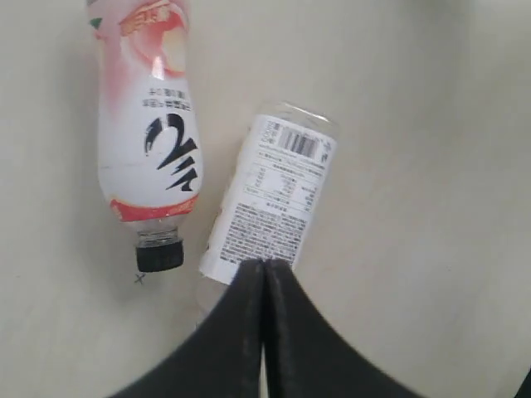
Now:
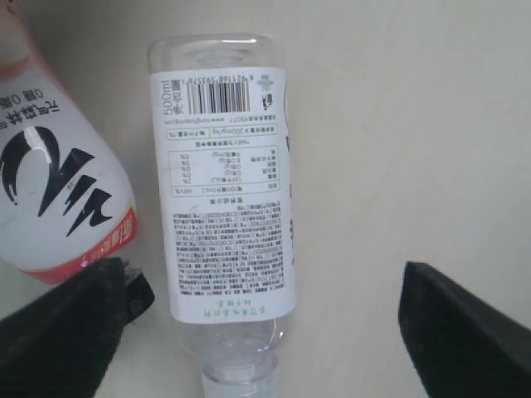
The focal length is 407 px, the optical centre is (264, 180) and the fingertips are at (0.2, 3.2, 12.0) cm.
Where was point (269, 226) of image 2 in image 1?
[295, 233]
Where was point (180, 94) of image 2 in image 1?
[276, 133]
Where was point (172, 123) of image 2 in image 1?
[264, 147]
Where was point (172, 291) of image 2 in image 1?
[212, 254]
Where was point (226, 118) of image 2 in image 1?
[298, 157]
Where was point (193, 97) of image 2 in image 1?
[284, 137]
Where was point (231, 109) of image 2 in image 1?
[302, 153]
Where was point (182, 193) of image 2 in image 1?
[250, 191]
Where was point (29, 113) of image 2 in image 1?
[177, 104]
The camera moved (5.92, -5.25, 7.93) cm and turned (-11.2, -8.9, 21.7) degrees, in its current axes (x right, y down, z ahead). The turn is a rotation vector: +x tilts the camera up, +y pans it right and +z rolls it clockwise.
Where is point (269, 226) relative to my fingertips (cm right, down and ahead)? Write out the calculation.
In image 1: (295, 233)
Lens distortion: small
Corrected for the turn = (295, 233) rotated by (11.2, 8.9, -21.7) degrees = (361, 128)
Disparity in y = 128 - 226 = -98 px
Pixels from centre = 128 - 180 = -52 px
Depth = (focal length * move down - pixels from centre * move ahead) / disparity = (407 * (-5.25) - (-52) * 7.93) / (-98) = (-2136.75 - (-412.36)) / (-98) = -1724.39 / (-98) = 17.6 cm
Right of the camera = (x - centre x) * depth / focal length = (269 - 264) * 17.6 / 407 = 0.2 cm
Down from the camera = (y - centre y) * depth / focal length = (226 - 180) * 17.6 / 407 = 2.0 cm
From the fingertips = (right, down, depth) - fingertips = (0.2, 2.0, 17.6) - (0.2, 3.2, 12.0) = (0.0, -1.2, 5.6) cm
Between the fingers? no
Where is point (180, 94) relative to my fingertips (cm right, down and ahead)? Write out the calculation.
In image 1: (276, 133)
Lens distortion: small
Corrected for the turn = (276, 133) rotated by (11.2, 8.9, -21.7) degrees = (306, 37)
Disparity in x = 306 - 180 = 126 px
Pixels from centre = 306 - 264 = 42 px
Depth = (focal length * move right - pixels from centre * move ahead) / disparity = (407 * 5.92 - 42 * 7.93) / 126 = (2409.44 - 333.06) / 126 = 2076.38 / 126 = 16.5 cm
Right of the camera = (x - centre x) * depth / focal length = (180 - 264) * 16.5 / 407 = -3.4 cm
Down from the camera = (y - centre y) * depth / focal length = (94 - 180) * 16.5 / 407 = -3.5 cm
From the fingertips = (right, down, depth) - fingertips = (-3.4, -3.5, 16.5) - (0.2, 3.2, 12.0) = (-3.6, -6.7, 4.5) cm
Between the fingers? no
